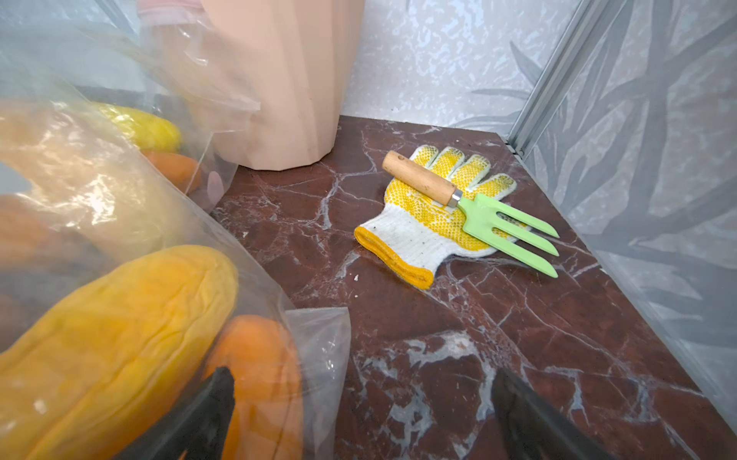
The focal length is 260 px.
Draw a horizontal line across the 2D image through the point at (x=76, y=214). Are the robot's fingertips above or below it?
Below.
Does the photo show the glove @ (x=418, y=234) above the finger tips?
Yes.
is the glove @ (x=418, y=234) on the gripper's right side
Yes.
